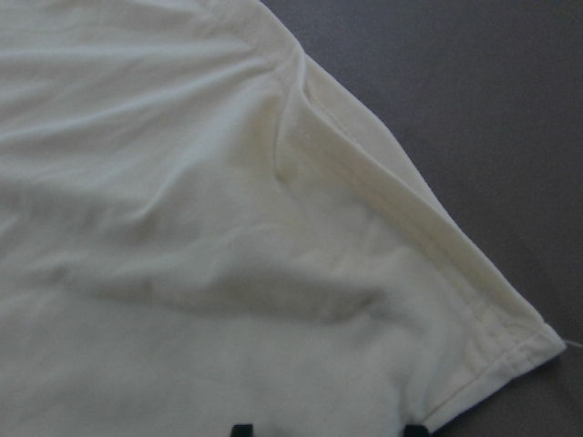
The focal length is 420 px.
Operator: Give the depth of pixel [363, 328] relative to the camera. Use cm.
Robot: About 16.4 cm.
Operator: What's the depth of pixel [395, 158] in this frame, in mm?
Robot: About 181 mm.
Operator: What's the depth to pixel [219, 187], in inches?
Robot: About 7.5 in.
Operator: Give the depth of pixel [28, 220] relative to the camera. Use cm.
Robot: About 19.4 cm.
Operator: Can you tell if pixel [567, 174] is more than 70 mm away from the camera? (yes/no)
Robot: Yes.
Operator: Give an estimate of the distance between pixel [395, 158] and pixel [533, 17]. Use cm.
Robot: About 9.9 cm.
